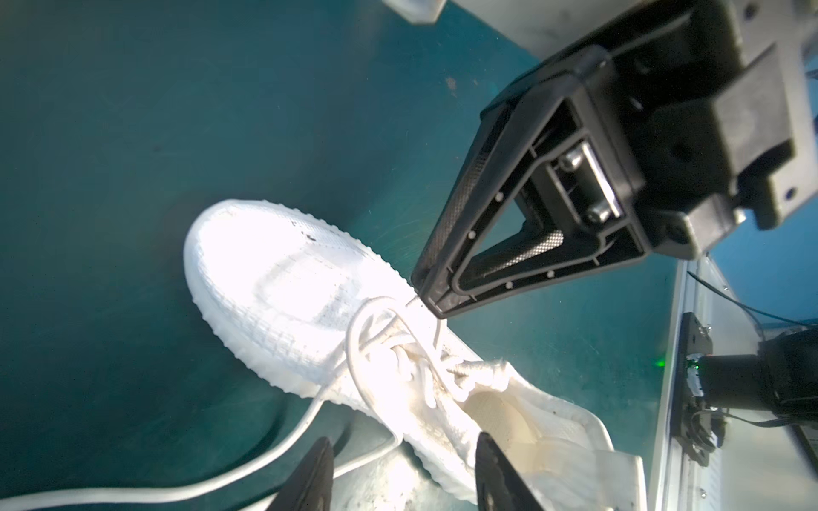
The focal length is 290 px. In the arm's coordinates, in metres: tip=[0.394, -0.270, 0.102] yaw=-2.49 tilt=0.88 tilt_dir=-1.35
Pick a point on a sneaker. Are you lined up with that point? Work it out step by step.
Sneaker: at (302, 300)
Spot straight below the gripper: (331, 414)
Error right in the image ≈ -0.027 m
Error up in the image ≈ 0.056 m
Image right, in the arm's axes = (cos(yaw), sin(yaw)) = (cos(-2.49), sin(-2.49)) = (-0.795, -0.606)
Image up, in the arm's axes = (-sin(yaw), cos(yaw)) = (0.606, -0.795)
Move = error right · image right + error up · image up = -0.027 · (-0.795, -0.606) + 0.056 · (0.606, -0.795) = (0.055, -0.028) m
Target = tip + move = (0.394, -0.270) + (0.055, -0.028) = (0.449, -0.298) m
Distance to move = √(0.055² + (-0.028)²) = 0.062 m
Lined up (within 0.02 m)? 0.062 ≥ 0.02, so no
